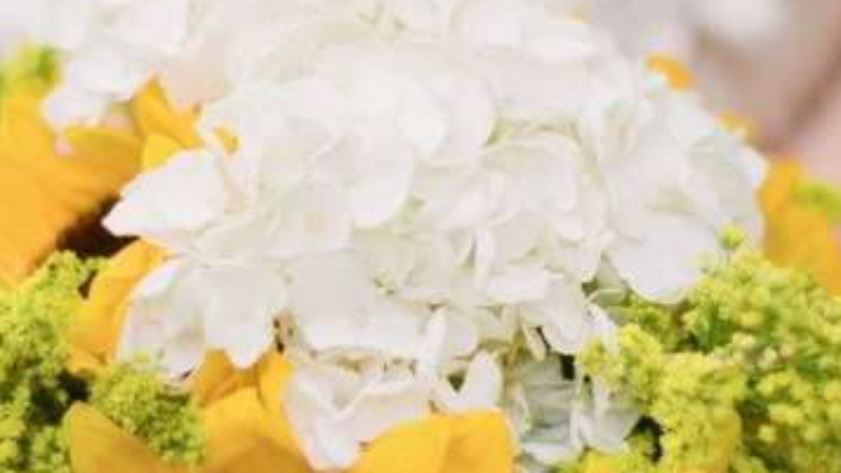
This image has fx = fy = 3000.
depth at the bridal bouquet	70.6 cm
depth at the spot at pixel (163, 210)	71.1 cm
depth at the white hydrangea	71.5 cm
depth at the spot at pixel (352, 427)	70.9 cm
depth at the spot at pixel (620, 147)	74.9 cm
depth at the spot at pixel (380, 208)	70.9 cm
straight-line distance the white hydrangea @ (392, 168) to the spot at pixel (352, 427)	6.2 cm
